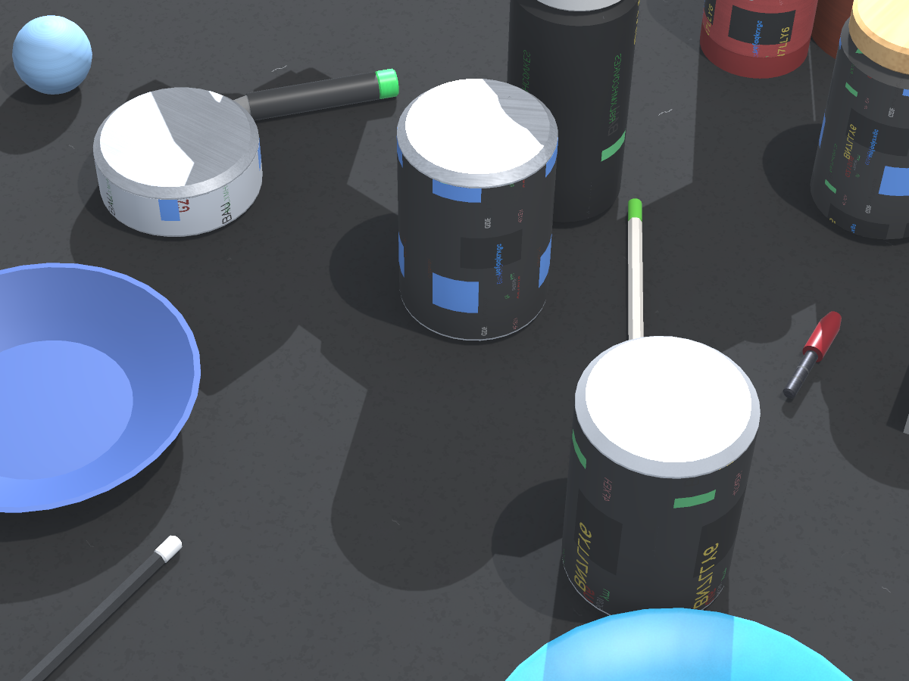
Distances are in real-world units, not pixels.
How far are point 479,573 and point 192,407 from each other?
15.3 centimetres

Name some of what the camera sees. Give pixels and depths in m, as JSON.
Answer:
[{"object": "plug", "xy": [813, 351], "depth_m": 0.895}, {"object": "can", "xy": [657, 474], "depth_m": 0.719}]

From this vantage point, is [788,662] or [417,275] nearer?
[788,662]

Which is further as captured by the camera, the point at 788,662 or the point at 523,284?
the point at 523,284

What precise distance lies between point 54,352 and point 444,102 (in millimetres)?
224

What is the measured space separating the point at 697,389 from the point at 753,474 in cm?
12.5

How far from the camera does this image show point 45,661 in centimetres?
77.6

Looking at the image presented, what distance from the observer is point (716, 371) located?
75.1cm

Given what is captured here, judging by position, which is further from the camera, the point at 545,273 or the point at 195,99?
the point at 195,99

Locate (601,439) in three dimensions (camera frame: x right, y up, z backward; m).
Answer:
(0.058, -0.039, -0.728)

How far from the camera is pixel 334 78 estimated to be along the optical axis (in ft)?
3.349

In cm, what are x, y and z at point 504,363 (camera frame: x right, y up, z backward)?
(2.4, -1.1, -89.9)

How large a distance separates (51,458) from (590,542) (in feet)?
0.838

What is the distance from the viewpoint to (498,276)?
2.863 feet

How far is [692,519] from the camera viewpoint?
2.433 feet

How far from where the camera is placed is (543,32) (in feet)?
2.861

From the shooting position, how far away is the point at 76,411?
2.859 ft

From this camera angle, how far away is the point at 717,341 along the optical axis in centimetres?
91.0
